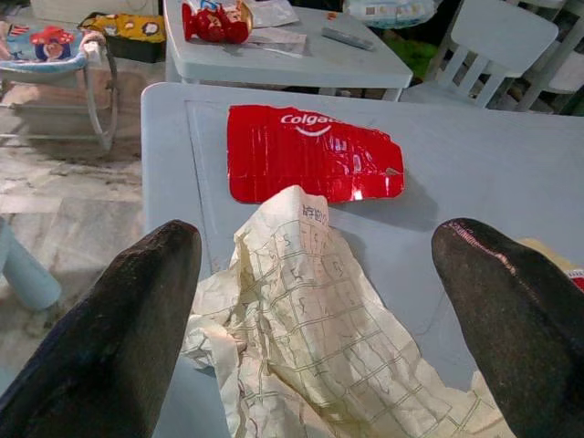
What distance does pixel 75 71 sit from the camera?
1030 millimetres

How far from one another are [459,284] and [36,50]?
62.69 inches

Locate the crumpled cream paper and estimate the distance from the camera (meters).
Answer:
[318,338], 0.156 meters

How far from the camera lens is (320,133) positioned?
0.775 feet

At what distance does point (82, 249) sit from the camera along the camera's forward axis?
40.14 inches

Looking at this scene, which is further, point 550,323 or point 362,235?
point 362,235

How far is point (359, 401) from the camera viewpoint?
15.0 cm

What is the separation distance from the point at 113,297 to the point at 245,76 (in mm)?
970

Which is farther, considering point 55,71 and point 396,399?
point 55,71

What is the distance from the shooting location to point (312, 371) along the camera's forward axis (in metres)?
0.148

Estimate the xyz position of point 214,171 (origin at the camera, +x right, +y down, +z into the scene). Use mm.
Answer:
(-47, -28, 236)

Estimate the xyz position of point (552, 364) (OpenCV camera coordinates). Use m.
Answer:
(0.044, 0.025, 0.061)

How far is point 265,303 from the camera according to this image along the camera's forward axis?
0.539ft

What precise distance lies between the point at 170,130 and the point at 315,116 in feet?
0.324

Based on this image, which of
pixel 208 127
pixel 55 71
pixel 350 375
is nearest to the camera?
pixel 350 375

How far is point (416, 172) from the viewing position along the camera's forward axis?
11.57 inches

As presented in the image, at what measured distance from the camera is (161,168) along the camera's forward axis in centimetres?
22.7

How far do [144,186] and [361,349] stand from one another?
0.481 ft
